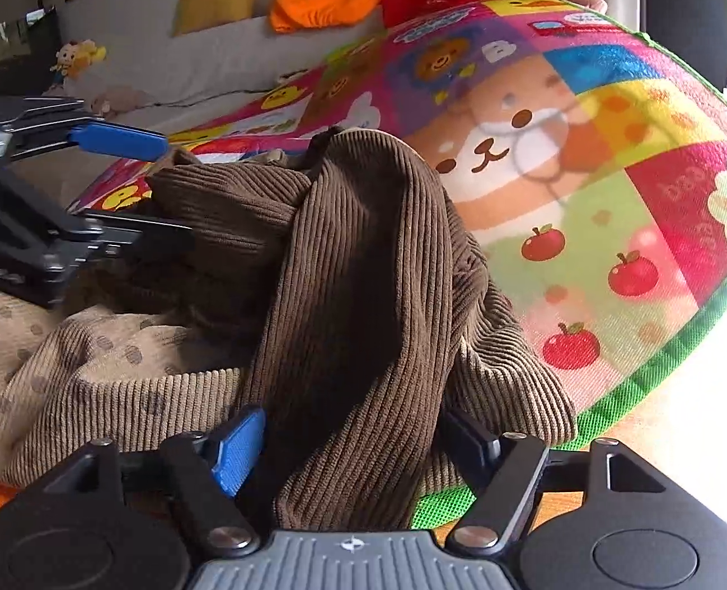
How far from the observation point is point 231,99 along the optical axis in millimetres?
1114

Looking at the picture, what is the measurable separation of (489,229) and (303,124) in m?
0.49

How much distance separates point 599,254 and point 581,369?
83 millimetres

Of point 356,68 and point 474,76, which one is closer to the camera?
point 474,76

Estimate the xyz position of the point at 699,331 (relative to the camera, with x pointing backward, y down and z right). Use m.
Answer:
(-0.156, 0.015, 0.166)

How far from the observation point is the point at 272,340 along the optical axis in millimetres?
140

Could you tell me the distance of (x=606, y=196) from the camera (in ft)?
0.78

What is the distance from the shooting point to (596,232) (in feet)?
0.75

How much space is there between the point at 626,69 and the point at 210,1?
1.58 m

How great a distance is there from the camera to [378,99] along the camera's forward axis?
534 millimetres

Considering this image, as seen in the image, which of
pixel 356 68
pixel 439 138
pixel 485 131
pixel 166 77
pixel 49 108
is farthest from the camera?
pixel 166 77

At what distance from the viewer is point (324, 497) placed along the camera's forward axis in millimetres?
110

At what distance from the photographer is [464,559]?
0.168ft

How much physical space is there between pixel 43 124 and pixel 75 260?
0.376 ft

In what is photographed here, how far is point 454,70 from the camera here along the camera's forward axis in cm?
42.8

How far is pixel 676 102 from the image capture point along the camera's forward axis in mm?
233

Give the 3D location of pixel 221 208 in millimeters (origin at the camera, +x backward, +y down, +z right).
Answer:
(-176, -39, -63)

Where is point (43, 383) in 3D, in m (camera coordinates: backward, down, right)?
(-0.138, 0.036, -0.138)

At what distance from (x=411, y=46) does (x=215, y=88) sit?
1018 millimetres

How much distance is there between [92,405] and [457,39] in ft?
1.79

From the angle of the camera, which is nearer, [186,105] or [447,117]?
[447,117]

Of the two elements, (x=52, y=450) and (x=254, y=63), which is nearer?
(x=52, y=450)

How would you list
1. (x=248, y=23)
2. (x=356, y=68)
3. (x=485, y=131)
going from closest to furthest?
(x=485, y=131) < (x=356, y=68) < (x=248, y=23)
